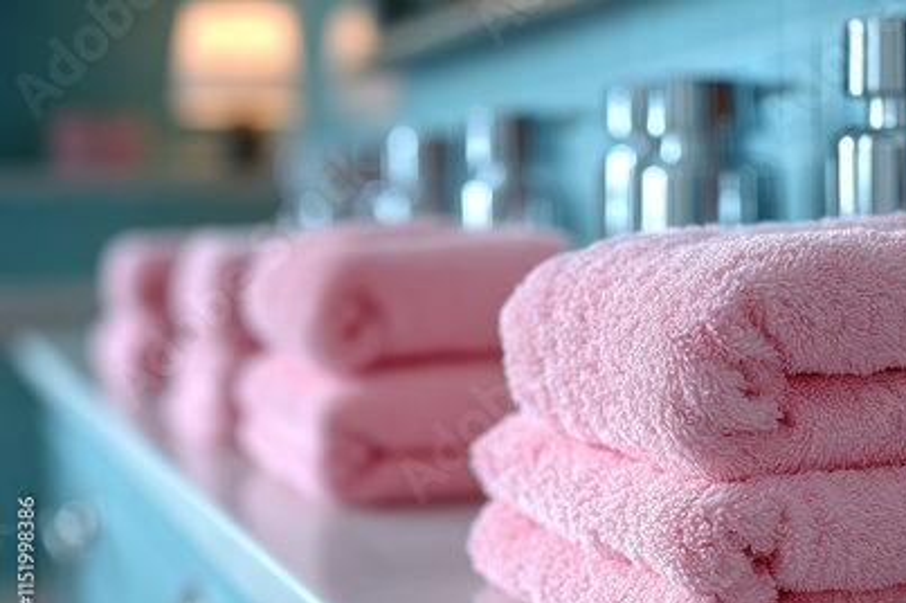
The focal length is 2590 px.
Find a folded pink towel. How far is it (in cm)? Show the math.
Position in the image: (392, 293)
Edges: (246, 313), (565, 246)
Size in the image = sqrt((565 - 246)**2 + (313 - 246)**2) = 326 px
True size ~ 20.2 cm
Distance = focal length * true size / size in the image = 2590 * 20.2 / 326 = 160.5 cm
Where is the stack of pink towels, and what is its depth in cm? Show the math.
Position in the image: (378, 356)
Edges: (277, 478), (491, 230)
Size in the image = sqrt((491 - 277)**2 + (478 - 230)**2) = 328 px
True size ~ 20.3 cm
Distance = focal length * true size / size in the image = 2590 * 20.3 / 328 = 160.3 cm
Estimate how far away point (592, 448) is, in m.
1.27
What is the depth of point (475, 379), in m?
1.62
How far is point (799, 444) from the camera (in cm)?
116.8
